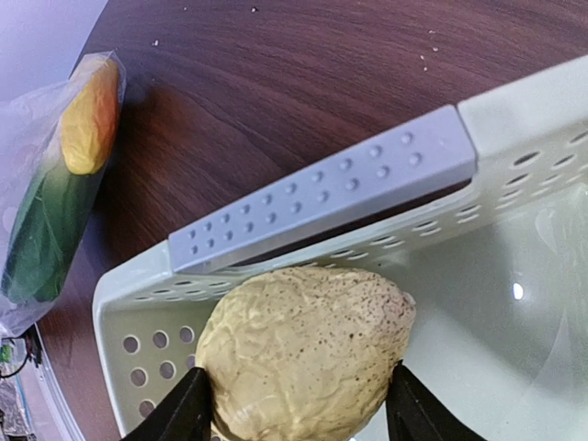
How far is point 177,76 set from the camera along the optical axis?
0.769 ft

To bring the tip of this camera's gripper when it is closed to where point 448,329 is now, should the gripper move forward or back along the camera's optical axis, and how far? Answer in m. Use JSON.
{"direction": "forward", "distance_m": 0.022}

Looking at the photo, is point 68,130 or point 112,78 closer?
point 68,130

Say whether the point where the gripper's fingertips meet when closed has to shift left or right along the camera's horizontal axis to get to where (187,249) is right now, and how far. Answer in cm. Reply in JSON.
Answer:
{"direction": "left", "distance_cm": 3.2}

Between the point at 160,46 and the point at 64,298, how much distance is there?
33.6 cm

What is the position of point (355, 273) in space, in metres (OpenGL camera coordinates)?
(0.017, -0.016, -0.091)

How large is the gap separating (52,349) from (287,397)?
0.512 m

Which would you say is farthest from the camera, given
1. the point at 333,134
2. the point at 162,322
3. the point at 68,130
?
the point at 68,130

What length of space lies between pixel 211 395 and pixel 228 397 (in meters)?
0.012

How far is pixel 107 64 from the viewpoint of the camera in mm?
236

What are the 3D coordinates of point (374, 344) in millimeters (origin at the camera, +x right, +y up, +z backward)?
(21, -34, -79)

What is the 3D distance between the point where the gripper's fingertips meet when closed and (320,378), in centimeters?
2.5

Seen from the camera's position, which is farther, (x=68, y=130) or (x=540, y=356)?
(x=68, y=130)

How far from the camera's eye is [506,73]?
0.368 feet

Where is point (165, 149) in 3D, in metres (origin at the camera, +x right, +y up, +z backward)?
(-0.105, 0.054, -0.227)

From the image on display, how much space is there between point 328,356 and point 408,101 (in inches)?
4.69

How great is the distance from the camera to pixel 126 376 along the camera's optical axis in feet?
0.351

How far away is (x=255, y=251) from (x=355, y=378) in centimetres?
4.2

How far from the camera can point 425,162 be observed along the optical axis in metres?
0.052

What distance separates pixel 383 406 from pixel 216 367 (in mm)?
87

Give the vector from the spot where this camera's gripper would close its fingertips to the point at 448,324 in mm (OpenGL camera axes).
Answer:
(61, 10, -22)

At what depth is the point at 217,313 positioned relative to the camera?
0.298 ft

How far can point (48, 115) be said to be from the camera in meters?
0.207

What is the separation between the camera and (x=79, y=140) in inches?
8.55

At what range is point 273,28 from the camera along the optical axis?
18.6 centimetres

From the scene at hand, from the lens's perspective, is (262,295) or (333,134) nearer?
(262,295)

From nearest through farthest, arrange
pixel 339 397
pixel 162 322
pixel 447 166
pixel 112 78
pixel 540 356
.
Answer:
pixel 447 166 → pixel 339 397 → pixel 540 356 → pixel 162 322 → pixel 112 78
